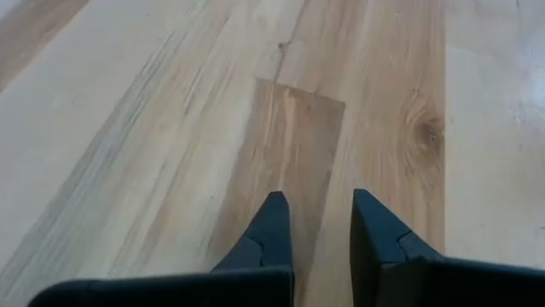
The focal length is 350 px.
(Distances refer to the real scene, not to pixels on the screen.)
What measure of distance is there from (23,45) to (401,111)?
0.167 meters

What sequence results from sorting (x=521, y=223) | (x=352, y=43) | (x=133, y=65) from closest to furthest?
(x=521, y=223), (x=133, y=65), (x=352, y=43)

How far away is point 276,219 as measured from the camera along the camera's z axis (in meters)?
0.088

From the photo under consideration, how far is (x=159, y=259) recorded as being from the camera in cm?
10.9

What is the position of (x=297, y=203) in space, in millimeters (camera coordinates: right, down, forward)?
(9, 18, 124)

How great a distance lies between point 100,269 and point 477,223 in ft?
0.427

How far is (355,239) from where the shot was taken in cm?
9.4

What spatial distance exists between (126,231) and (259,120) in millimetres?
64

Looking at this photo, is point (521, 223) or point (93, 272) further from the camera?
point (521, 223)

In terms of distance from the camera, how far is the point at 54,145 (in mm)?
126

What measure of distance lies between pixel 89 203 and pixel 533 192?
0.167 metres

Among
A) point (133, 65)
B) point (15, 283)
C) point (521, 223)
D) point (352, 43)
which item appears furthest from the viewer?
point (352, 43)

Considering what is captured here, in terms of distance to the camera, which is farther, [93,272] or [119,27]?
[119,27]

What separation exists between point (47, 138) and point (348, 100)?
120 millimetres

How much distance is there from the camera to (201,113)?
0.140 metres

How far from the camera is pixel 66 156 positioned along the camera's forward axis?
12.5 cm

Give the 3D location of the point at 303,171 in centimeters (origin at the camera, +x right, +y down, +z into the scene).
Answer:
(1.2, 0.7, 13.1)

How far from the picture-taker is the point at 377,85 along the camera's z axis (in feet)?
0.516

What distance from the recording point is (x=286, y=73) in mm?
156

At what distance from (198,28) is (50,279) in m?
0.120

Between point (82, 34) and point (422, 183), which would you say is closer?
point (422, 183)

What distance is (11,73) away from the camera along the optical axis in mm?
142

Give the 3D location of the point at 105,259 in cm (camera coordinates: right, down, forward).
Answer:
(-5.2, 3.3, 10.8)
